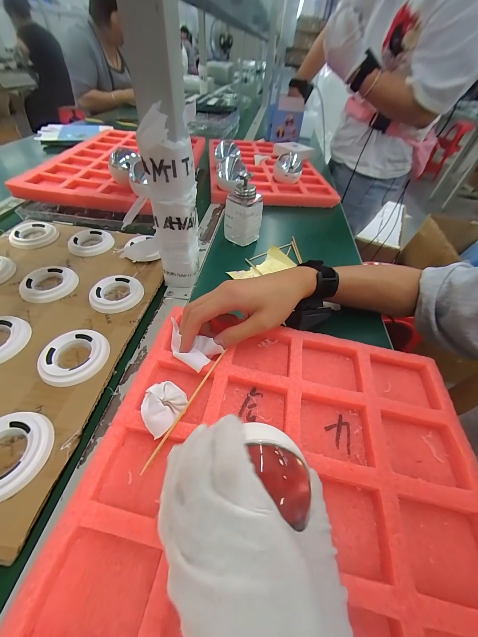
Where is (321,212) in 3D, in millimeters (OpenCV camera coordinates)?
(219, -280, 634)

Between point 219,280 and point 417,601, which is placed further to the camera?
point 219,280

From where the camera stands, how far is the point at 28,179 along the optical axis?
50.4 cm

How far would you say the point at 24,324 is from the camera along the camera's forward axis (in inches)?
11.81

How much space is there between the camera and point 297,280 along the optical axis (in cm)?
28.1

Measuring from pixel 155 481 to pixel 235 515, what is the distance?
11.6 cm

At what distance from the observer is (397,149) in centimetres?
73.5

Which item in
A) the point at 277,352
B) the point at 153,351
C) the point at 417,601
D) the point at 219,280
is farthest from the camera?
the point at 219,280

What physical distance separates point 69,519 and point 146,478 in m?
0.054

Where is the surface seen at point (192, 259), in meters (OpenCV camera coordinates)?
(-0.067, -0.086, 0.350)

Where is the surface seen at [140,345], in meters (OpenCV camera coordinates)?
(-0.127, 0.035, 0.306)

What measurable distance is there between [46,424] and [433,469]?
1.204 feet

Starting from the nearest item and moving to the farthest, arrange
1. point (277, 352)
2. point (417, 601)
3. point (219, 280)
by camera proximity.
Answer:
point (417, 601), point (277, 352), point (219, 280)

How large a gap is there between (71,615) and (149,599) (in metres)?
0.052

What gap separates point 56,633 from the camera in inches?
5.77

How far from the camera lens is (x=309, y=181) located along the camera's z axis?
699 mm

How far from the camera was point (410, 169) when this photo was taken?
0.798 meters

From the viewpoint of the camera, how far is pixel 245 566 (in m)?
0.107

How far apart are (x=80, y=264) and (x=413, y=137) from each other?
3.192 ft

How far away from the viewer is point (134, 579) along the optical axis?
16.1cm

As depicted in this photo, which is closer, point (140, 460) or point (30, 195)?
point (140, 460)

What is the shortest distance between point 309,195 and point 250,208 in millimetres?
275

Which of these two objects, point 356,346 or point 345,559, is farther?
point 356,346
